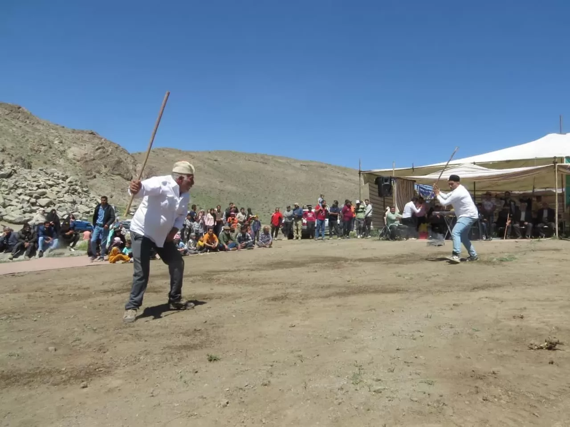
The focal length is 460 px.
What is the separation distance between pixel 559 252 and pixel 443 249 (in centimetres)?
254

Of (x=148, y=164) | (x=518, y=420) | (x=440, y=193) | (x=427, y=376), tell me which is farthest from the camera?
(x=148, y=164)

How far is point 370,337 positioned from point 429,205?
12.2 meters

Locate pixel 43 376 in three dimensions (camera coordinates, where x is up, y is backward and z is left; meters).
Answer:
(-1.27, -3.58, 1.88)

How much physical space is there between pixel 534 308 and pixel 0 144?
3430 centimetres

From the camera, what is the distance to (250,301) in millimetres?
5891

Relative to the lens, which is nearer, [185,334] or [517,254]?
[185,334]

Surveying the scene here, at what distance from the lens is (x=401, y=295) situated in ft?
19.1

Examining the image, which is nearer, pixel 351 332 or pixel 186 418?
pixel 186 418

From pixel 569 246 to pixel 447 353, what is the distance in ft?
30.1

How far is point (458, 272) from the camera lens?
745 centimetres

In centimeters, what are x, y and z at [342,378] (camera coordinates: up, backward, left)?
(-115, -322, -40)

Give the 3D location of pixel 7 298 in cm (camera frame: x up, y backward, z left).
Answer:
(-124, -666, 402)

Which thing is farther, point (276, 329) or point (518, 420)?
point (276, 329)

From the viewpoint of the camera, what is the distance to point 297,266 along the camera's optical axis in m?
9.30

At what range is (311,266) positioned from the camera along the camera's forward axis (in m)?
9.12

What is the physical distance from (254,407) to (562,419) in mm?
1763

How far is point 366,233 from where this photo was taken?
60.4ft

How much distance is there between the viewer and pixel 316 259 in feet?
34.0

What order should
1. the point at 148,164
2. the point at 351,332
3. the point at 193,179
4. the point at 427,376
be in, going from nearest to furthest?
the point at 427,376 < the point at 351,332 < the point at 193,179 < the point at 148,164

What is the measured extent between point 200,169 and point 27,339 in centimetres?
5812

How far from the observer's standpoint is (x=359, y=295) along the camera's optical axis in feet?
19.5

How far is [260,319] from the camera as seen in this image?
4961 mm
